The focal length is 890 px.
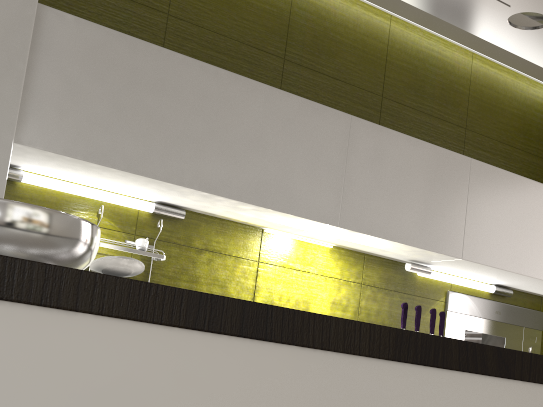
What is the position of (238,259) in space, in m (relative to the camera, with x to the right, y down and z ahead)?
(-0.12, 0.21, 3.39)

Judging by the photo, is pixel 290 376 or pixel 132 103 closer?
pixel 290 376

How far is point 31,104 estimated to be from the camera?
8.76ft

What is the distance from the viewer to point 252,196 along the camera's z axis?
10.0 ft

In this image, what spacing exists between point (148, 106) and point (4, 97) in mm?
512

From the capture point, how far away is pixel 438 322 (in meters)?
3.93

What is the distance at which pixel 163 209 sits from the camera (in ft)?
10.5

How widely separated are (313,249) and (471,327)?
3.12ft

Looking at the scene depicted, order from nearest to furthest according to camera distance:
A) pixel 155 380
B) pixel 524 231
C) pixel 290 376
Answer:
pixel 155 380
pixel 290 376
pixel 524 231

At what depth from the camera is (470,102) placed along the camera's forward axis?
419cm

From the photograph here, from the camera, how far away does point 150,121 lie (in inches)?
113

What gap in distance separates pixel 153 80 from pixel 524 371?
5.63 feet

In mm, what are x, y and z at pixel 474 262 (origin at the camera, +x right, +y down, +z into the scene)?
(841, 244, 3625)

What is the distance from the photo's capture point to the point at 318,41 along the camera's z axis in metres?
3.72

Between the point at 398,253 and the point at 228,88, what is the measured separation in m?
1.07

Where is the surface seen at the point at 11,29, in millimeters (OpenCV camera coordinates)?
(-712, -476, 2525)

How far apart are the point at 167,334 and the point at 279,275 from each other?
7.55 feet

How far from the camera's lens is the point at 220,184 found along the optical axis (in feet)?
9.82

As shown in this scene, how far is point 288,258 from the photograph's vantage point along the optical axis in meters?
3.52

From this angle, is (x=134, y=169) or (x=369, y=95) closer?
(x=134, y=169)

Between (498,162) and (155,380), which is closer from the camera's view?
(155,380)

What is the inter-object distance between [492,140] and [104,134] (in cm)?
215

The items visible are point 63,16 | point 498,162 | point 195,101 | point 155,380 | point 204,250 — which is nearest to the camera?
point 155,380
